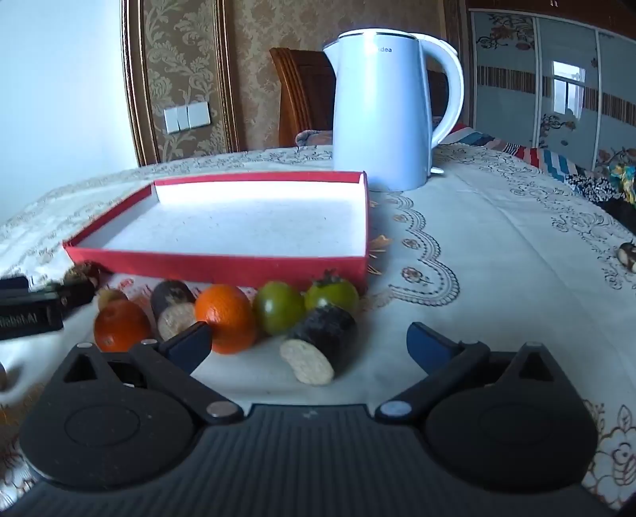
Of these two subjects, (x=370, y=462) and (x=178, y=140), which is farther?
(x=178, y=140)

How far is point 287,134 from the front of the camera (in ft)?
4.071

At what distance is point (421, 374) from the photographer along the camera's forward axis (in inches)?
5.89

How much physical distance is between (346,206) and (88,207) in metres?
0.495

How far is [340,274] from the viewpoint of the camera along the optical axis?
20.6cm

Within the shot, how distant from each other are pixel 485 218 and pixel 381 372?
255 mm

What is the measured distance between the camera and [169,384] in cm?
6.3

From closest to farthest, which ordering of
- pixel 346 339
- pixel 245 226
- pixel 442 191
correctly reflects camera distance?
pixel 346 339 < pixel 245 226 < pixel 442 191

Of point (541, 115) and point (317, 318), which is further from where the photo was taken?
point (541, 115)

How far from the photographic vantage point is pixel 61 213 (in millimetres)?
454

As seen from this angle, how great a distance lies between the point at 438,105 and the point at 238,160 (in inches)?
80.53

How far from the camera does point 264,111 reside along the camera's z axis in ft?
3.992

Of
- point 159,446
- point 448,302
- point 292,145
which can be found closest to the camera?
point 159,446

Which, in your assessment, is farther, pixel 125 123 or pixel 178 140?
pixel 178 140

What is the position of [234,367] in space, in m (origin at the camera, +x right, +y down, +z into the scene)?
(-0.045, 0.070, 0.166)

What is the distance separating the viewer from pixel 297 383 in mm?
154

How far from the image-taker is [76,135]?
2.482 feet

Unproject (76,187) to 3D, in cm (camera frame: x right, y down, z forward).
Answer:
(-64.6, -17.7, 62.5)

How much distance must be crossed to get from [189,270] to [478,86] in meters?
3.787

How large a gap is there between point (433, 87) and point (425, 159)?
80.59 inches

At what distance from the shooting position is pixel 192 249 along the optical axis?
0.288 m

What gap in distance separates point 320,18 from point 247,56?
1.676 ft

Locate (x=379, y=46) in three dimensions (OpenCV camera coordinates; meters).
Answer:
(0.094, -0.269, 0.314)
